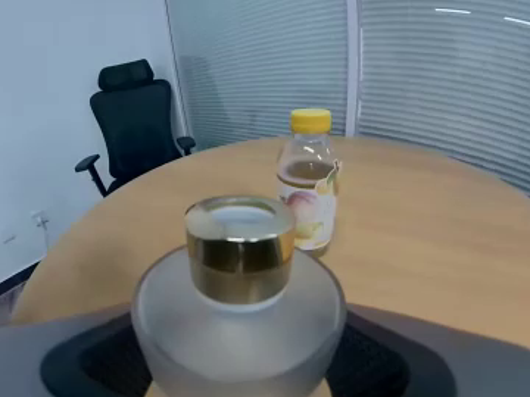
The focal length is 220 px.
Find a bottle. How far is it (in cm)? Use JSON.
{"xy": [309, 169], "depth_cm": 20.9}
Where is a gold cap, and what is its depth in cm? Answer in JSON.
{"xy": [240, 240], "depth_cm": 5.4}
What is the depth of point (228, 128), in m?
1.214
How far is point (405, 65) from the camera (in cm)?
52.7
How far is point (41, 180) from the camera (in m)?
1.145
